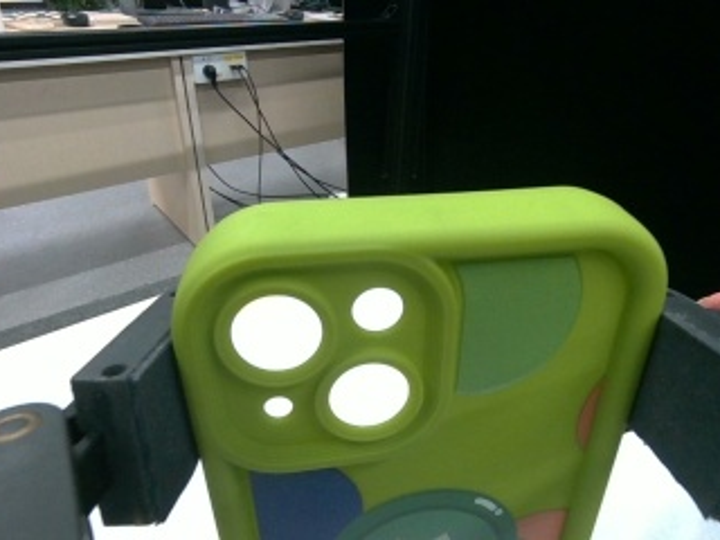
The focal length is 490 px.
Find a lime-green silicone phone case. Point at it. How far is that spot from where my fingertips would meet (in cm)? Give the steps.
Where the fingertips would meet: pixel (416, 302), depth ≈ 11.4 cm
Lime-green silicone phone case: pixel (412, 331), depth ≈ 7.7 cm
Ahead = object depth − fingertip depth = 7.7 − 11.4 = -3.7 cm
Right of the fingertips ≈ -0.4 cm
Down from the fingertips ≈ 0.2 cm
Distance = √(ahead² + right² + down²) = √((-3.7)² + (-0.4)² + 0.2²) = 3.7 cm
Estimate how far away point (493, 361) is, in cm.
8.1
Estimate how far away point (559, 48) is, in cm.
103.7
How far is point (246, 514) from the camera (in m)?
0.088
